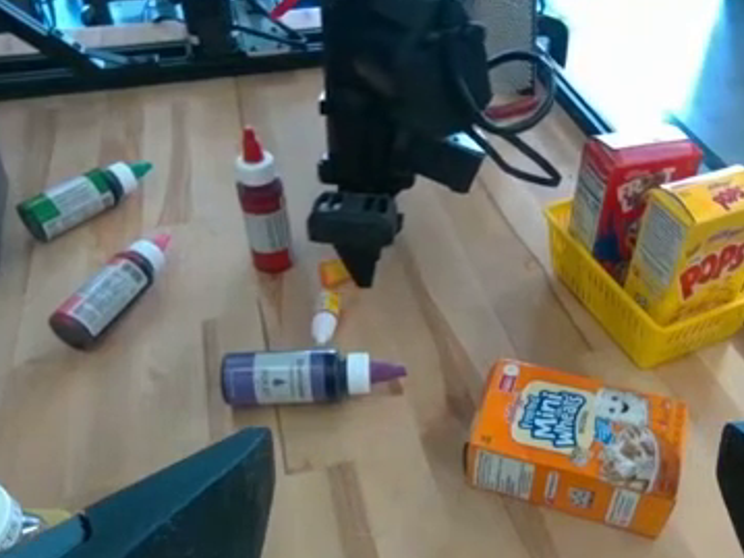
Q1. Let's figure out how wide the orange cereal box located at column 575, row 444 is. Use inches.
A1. 3.3 inches

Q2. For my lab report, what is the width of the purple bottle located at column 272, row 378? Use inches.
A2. 1.3 inches

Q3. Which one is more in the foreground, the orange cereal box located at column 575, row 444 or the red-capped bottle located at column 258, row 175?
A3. the orange cereal box

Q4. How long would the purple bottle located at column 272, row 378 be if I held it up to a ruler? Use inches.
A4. 4.6 inches

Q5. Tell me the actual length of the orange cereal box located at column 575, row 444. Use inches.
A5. 4.7 inches

